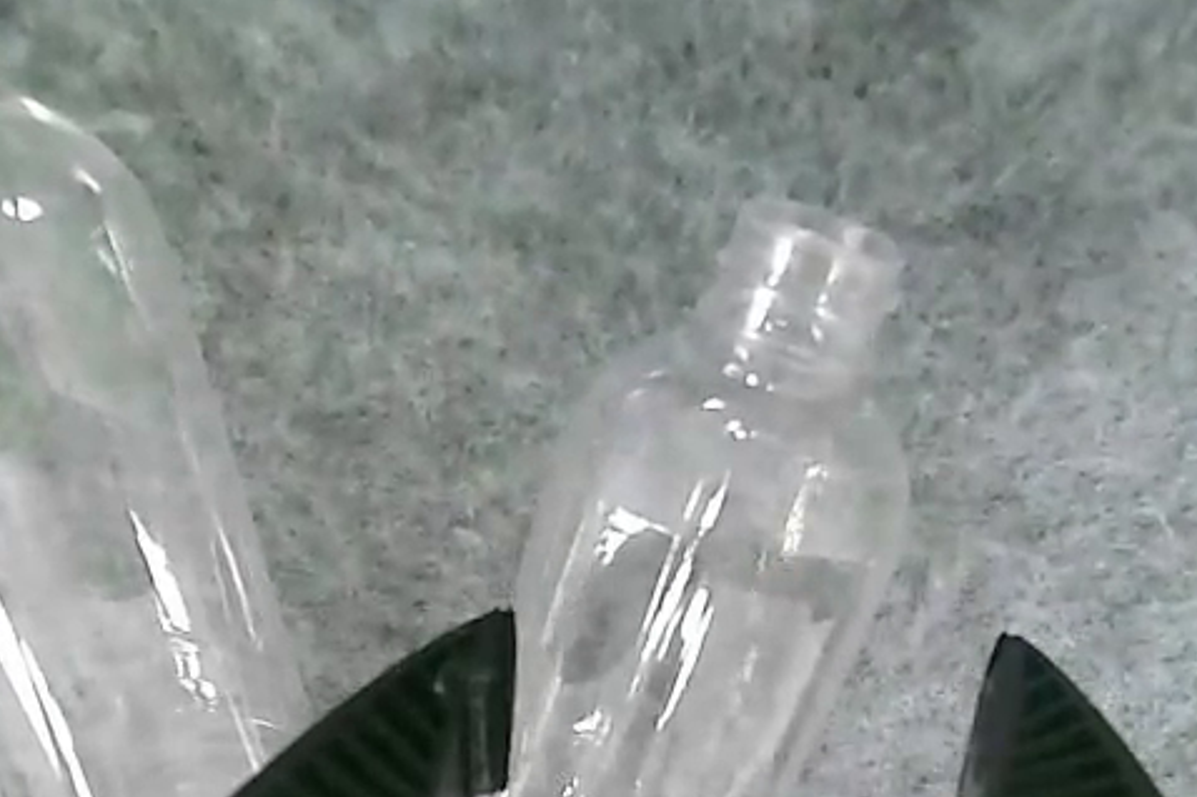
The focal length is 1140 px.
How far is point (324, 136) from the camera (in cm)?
13.6
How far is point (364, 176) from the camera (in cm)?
13.8
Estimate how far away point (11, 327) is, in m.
0.150
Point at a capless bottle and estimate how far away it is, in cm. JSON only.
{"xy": [689, 622], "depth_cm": 16.5}
